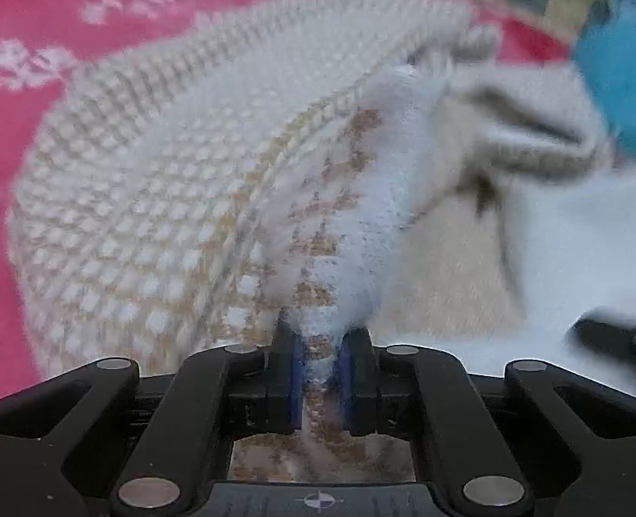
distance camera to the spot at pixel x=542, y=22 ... 66.9 centimeters
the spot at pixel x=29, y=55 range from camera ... 36.7 centimeters
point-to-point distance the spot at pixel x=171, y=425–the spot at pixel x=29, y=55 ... 38.1 centimeters
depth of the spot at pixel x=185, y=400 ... 8.6 centimeters
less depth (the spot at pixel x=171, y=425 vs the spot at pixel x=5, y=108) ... the spot at pixel x=171, y=425
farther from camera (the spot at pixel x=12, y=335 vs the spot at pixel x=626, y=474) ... the spot at pixel x=12, y=335
